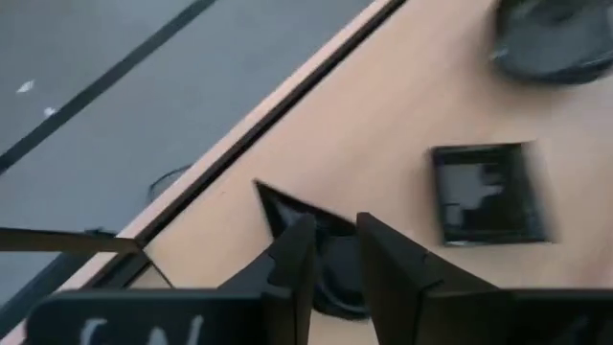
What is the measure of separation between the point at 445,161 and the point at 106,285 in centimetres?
25.6

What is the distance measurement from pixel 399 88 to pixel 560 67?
103mm

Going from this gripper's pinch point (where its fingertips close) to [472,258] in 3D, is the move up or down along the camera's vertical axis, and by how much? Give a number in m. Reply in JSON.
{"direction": "down", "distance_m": 0.034}

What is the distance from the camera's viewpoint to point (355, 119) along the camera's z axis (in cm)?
22.7

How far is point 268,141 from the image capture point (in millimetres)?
224

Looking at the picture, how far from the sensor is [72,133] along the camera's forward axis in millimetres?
1209

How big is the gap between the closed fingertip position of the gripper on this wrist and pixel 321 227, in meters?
0.080

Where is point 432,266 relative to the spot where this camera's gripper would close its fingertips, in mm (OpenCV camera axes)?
(17, 1, -43)

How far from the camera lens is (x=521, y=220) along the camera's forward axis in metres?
0.186

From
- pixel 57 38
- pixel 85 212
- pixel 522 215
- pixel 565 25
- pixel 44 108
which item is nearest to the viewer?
pixel 522 215

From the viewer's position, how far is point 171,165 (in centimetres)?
116.3

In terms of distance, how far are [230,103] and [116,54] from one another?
1.847ft

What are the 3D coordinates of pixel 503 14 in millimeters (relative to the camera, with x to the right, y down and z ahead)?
(137, -113, 216)

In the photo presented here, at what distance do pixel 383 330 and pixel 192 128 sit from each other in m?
1.239

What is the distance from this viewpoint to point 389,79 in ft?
0.772

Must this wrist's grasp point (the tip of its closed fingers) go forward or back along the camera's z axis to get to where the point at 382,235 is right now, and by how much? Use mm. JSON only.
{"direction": "back", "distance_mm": 24}

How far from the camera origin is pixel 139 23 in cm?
135.0

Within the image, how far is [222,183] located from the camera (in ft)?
0.710

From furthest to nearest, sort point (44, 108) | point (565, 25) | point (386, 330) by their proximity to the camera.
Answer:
point (44, 108) > point (565, 25) > point (386, 330)

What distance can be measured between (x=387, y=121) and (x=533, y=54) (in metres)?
0.106

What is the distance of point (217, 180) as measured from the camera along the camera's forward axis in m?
0.217

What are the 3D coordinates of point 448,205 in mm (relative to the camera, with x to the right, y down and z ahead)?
(86, 18, 190)

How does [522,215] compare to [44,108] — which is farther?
[44,108]

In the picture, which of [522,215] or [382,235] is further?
[522,215]

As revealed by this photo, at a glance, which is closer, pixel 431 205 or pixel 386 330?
pixel 386 330

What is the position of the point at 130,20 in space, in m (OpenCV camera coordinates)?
(-0.786, -0.685, 1.355)

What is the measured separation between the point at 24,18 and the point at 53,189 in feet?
2.769
